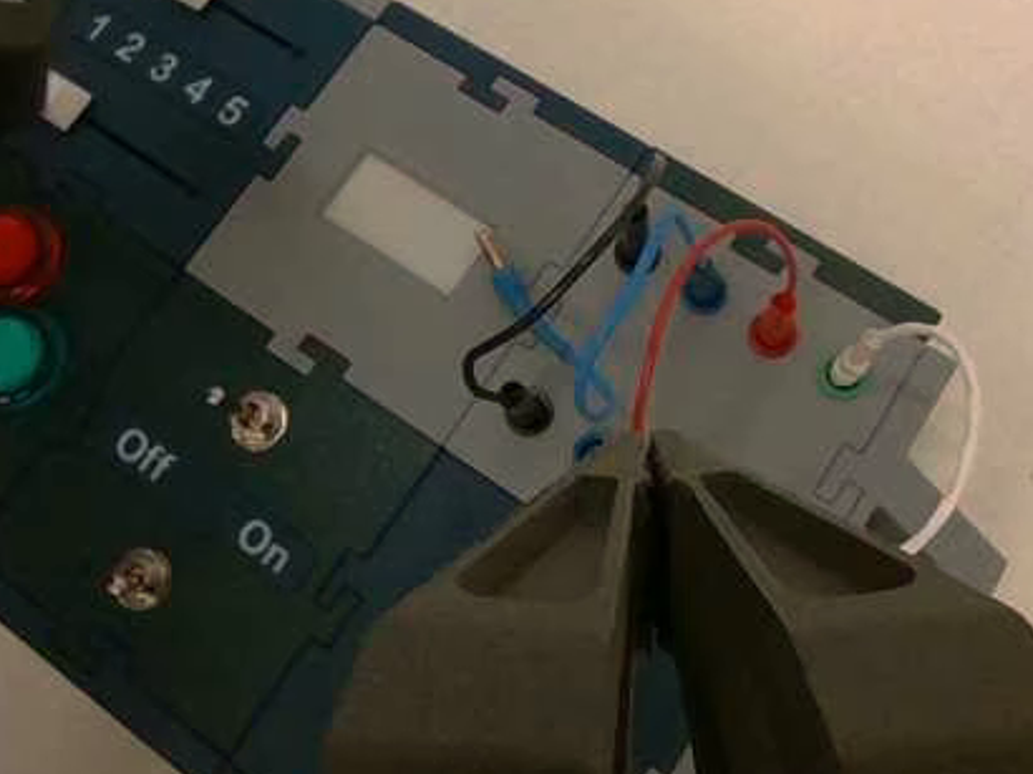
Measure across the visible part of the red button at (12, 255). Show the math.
Actual size ≈ 2.8 cm
Opposite edges: (12, 210), (12, 303)
Size in pixels = 303 - 210 = 93 px
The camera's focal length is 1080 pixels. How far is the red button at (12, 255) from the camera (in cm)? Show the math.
Depth = focal length × actual size / size in pixels = 1080 × 2.8 / 93 = 32.5 cm
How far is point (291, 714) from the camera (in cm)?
28.4
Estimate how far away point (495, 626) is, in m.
0.083
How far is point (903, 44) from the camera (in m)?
0.425
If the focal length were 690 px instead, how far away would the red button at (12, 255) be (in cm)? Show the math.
Depth = focal length × actual size / size in pixels = 690 × 2.8 / 93 = 20.8 cm
